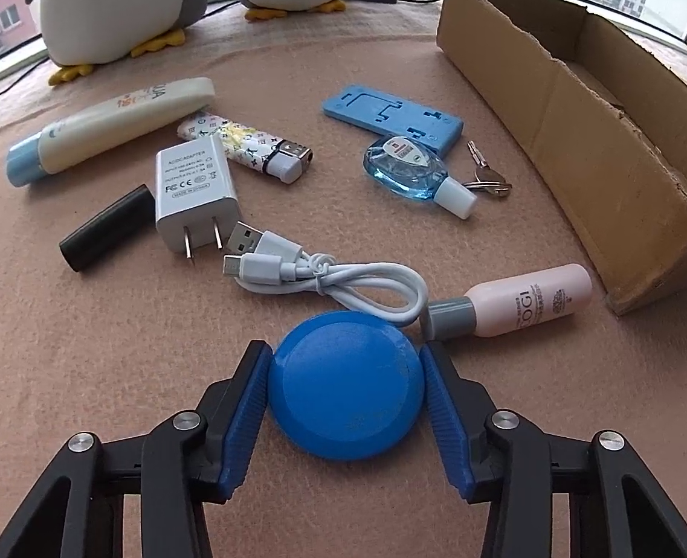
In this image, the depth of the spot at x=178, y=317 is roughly 0.13 m.
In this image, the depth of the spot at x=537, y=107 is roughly 0.16 m.
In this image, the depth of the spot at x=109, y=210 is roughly 0.14 m.
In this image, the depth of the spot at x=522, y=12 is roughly 0.23 m.
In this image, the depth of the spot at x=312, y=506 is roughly 0.10 m.
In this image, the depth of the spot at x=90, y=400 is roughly 0.11 m.
